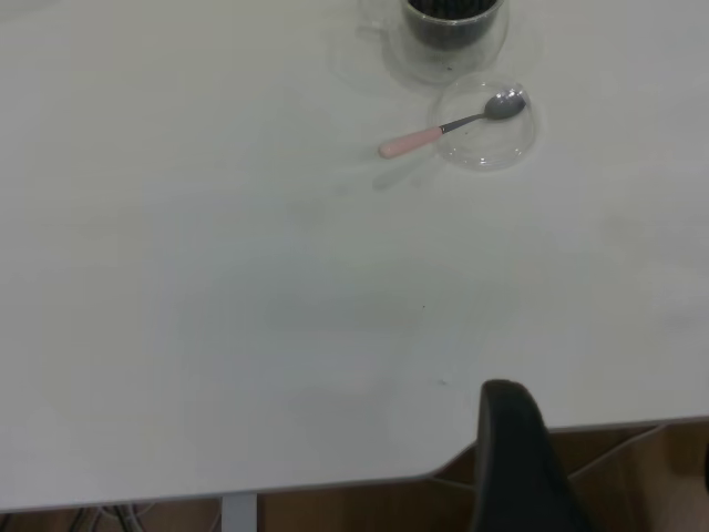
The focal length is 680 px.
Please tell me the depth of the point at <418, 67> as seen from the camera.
about 0.582 meters

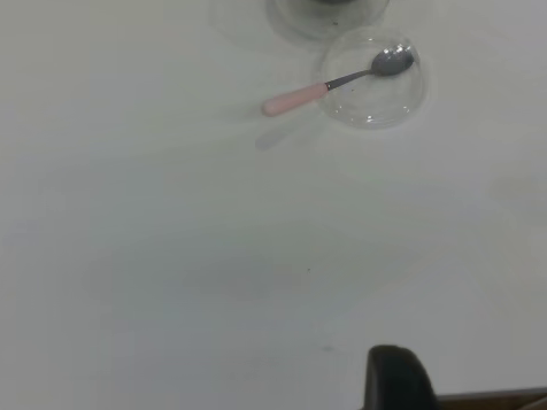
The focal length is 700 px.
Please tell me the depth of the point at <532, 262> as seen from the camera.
about 0.501 meters

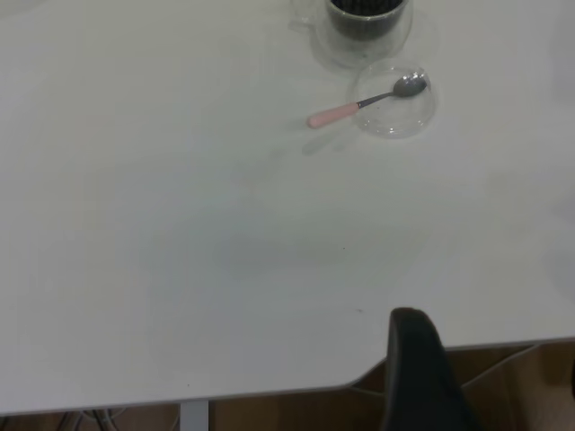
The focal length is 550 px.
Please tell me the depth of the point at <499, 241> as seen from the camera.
about 0.496 meters

